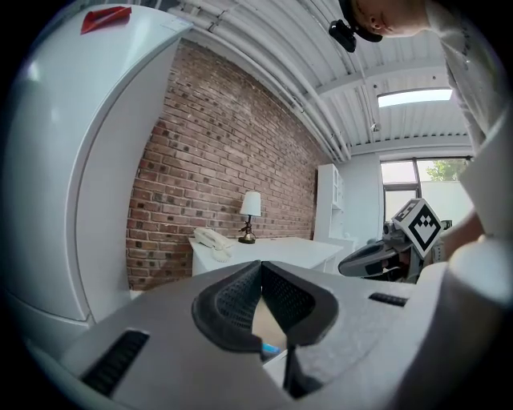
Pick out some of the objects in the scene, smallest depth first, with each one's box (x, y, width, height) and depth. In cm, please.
white telephone: [194, 227, 41, 35]; 58.5 cm
white table lamp: [238, 191, 23, 53]; 85.3 cm
white cabinet: [314, 164, 43, 103]; 161.5 cm

